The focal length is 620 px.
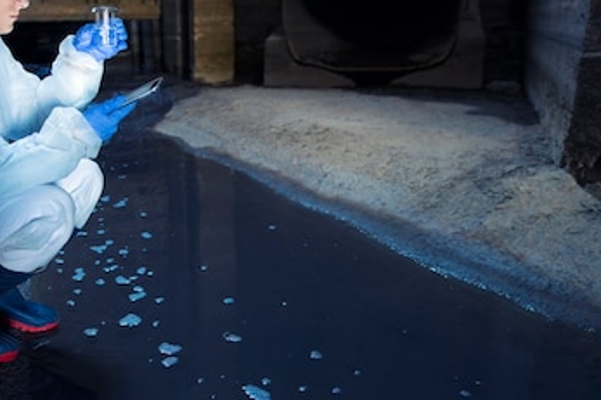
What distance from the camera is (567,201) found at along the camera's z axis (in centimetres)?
293

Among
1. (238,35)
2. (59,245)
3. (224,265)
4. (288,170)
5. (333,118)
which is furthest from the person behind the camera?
(238,35)

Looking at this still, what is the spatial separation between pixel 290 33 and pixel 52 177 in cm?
579

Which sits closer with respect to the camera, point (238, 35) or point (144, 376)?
point (144, 376)

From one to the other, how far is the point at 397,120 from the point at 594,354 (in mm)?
2910

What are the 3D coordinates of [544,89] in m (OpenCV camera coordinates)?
(1.74, -0.80, 4.84)

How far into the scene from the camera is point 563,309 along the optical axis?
223cm

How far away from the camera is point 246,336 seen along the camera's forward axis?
195cm

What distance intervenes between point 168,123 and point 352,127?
6.64 ft

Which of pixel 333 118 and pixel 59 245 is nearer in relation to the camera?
pixel 59 245

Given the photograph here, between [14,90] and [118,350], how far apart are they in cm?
85

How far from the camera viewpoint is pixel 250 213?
10.4ft

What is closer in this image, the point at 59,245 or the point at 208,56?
the point at 59,245

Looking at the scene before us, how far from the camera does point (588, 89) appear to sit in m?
3.02

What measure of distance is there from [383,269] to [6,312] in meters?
1.44

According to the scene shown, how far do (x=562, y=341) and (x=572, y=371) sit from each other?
176 millimetres

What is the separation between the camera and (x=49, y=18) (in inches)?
290

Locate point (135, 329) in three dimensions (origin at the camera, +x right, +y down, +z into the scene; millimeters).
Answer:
(-537, 425, 1942)

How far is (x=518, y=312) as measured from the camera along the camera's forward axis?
2.21 m

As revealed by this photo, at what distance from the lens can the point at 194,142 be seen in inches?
193

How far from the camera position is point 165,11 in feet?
26.1

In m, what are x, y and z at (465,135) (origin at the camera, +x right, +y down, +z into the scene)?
(1.01, -0.40, 4.11)

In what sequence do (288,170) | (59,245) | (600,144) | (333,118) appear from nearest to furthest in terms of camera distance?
1. (59,245)
2. (600,144)
3. (288,170)
4. (333,118)
